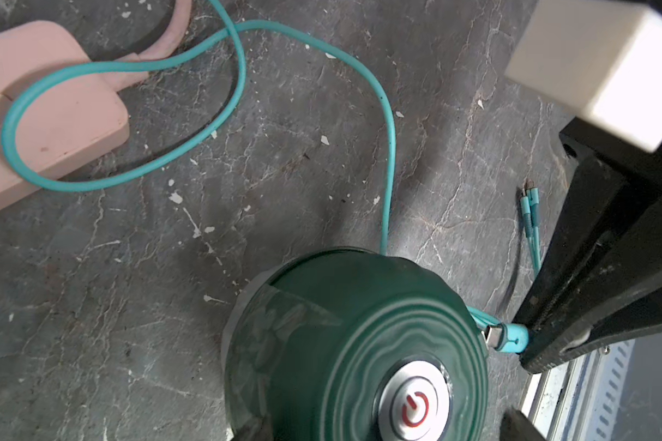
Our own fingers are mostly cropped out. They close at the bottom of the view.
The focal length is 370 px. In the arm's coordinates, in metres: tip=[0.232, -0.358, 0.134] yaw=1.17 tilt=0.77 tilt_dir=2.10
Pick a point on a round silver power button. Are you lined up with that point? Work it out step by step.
Round silver power button: at (413, 408)
Spot straight below the gripper: (378, 432)
Offset right in the picture: about 0.010 m
Offset up in the picture: about 0.004 m
Picture right, in the arm's axes = (cos(yaw), sin(yaw)) = (cos(1.17), sin(1.17)) = (0.390, 0.921)
Picture up, in the arm's axes = (-sin(yaw), cos(yaw)) = (-0.921, 0.390)
Move = offset right * picture right + offset up * picture up = 0.010 * (0.390, 0.921) + 0.004 * (-0.921, 0.390) = (0.000, 0.011) m
New position = tip + move = (0.232, -0.358) + (0.000, 0.011) = (0.232, -0.347) m
Length of the move = sqrt(0.000^2 + 0.011^2) = 0.011 m
Lined up (within 0.02 m)? 0.011 < 0.02, so yes
